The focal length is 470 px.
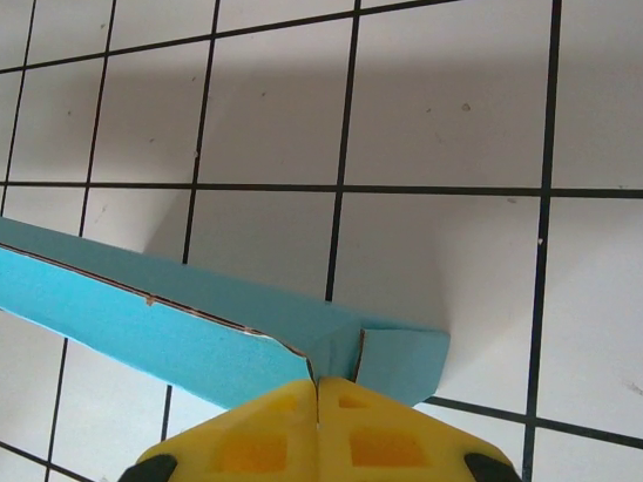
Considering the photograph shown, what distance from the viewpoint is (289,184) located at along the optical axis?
264 mm

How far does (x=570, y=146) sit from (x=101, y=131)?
0.991 ft

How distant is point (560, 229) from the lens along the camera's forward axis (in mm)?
206

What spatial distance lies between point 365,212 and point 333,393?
0.167 metres

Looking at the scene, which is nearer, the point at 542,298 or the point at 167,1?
the point at 542,298

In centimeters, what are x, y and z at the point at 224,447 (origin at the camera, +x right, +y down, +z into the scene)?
(-1.5, 3.1, 6.9)

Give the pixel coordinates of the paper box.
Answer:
(142, 319)

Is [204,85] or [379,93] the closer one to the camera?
[379,93]

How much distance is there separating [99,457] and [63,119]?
0.821 ft

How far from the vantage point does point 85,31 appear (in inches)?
13.90

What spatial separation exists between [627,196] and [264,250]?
0.177 m

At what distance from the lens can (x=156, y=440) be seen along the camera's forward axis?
28.3 centimetres

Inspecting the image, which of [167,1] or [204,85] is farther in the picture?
[167,1]

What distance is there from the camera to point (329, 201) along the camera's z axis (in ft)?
0.828

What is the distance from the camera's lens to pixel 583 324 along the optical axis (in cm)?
19.9

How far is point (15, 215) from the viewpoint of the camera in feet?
1.194

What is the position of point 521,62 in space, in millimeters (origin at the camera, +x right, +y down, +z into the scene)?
(94, -84, 219)

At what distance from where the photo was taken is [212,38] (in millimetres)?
298
